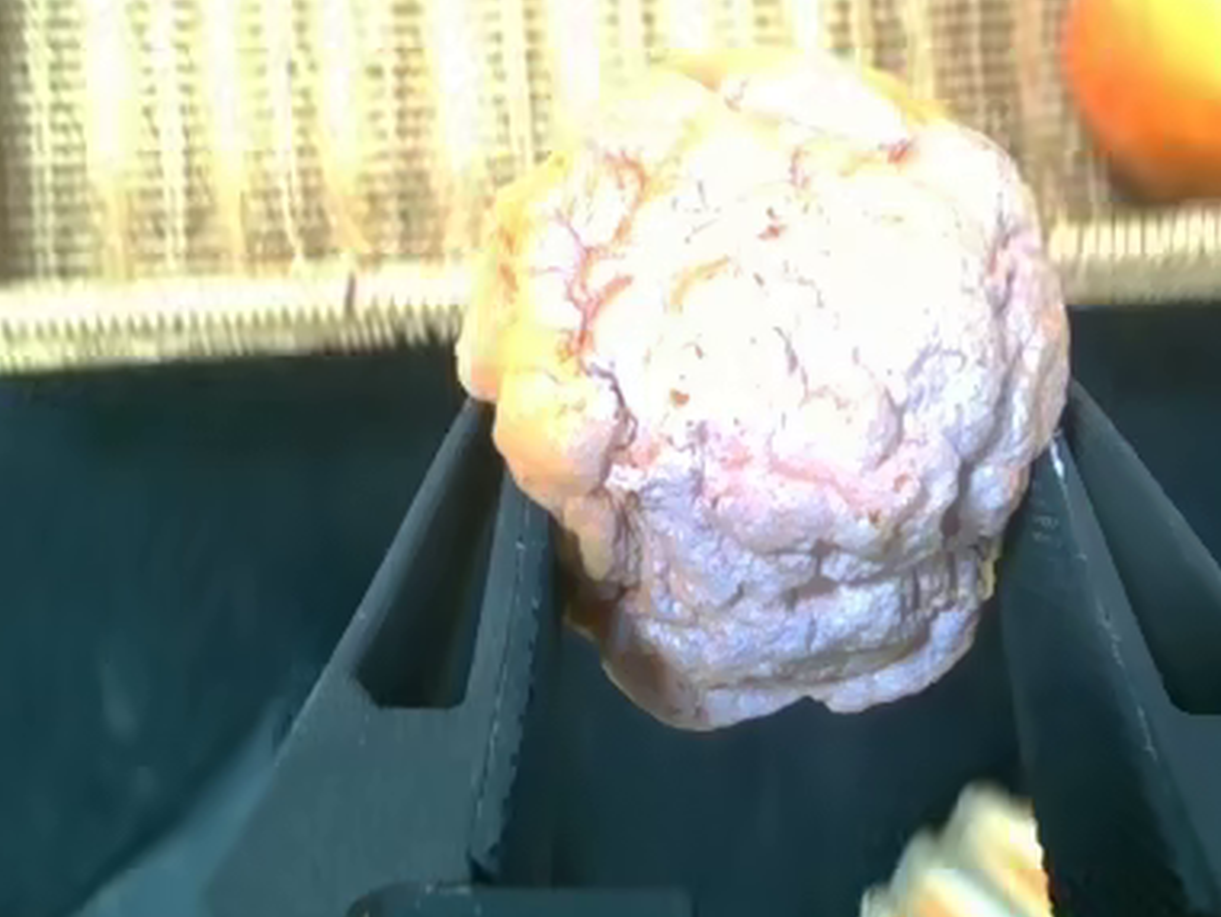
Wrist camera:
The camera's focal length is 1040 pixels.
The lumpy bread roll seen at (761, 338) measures 47 millimeters across.
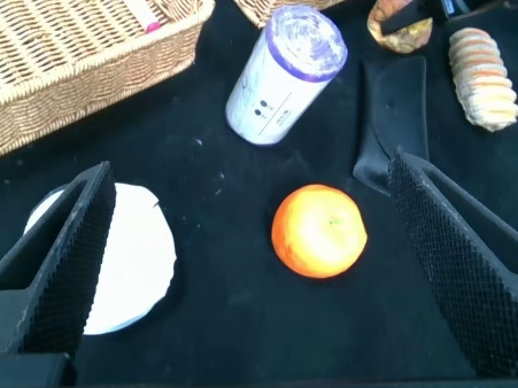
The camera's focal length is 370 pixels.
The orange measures 71 millimeters across.
